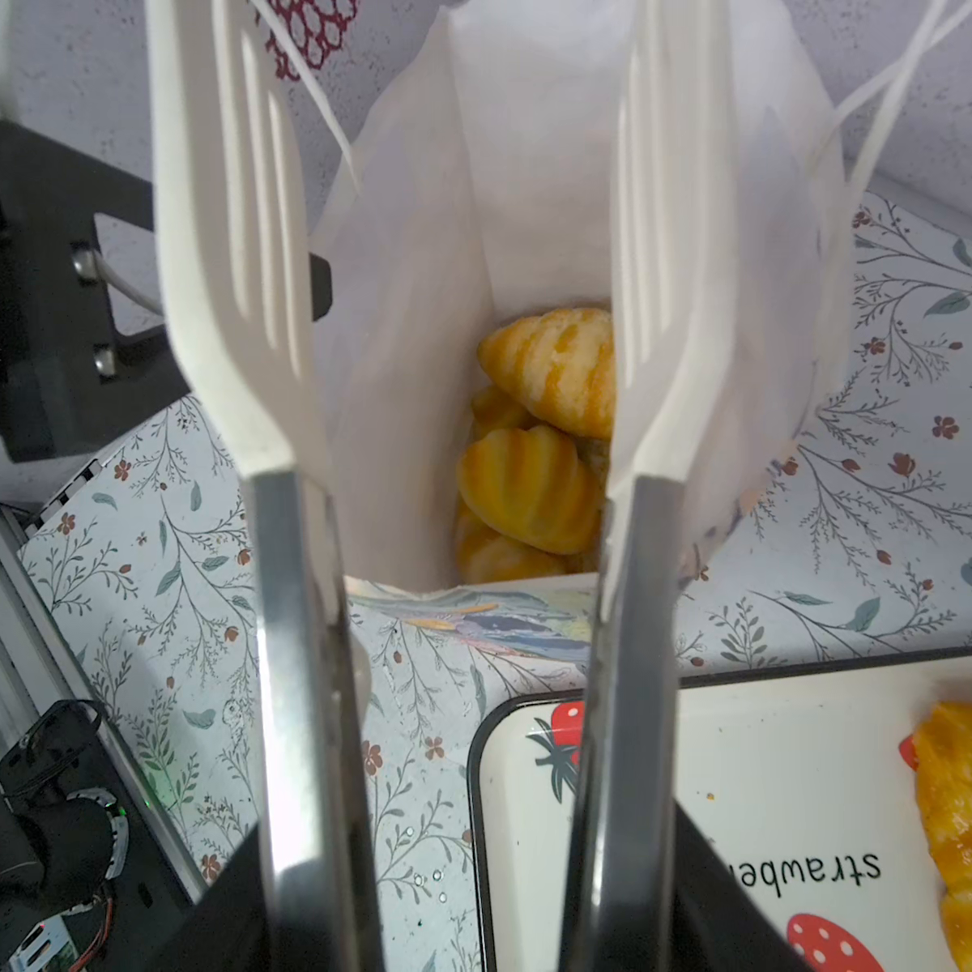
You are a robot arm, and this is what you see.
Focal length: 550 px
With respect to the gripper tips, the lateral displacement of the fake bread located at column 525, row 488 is 3.0 centimetres right.
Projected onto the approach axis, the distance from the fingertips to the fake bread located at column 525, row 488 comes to 19.8 centimetres.
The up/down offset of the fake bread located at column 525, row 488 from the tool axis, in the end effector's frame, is 5.2 centimetres down.
